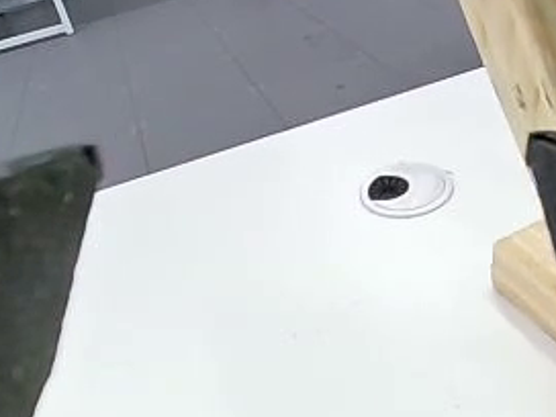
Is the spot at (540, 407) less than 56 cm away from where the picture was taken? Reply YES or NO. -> YES
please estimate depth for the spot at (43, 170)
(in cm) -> The spot at (43, 170) sits about 8.1 cm away.
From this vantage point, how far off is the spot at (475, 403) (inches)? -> About 11.0 in.
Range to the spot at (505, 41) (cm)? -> About 20.7 cm.
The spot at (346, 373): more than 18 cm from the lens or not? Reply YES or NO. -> YES
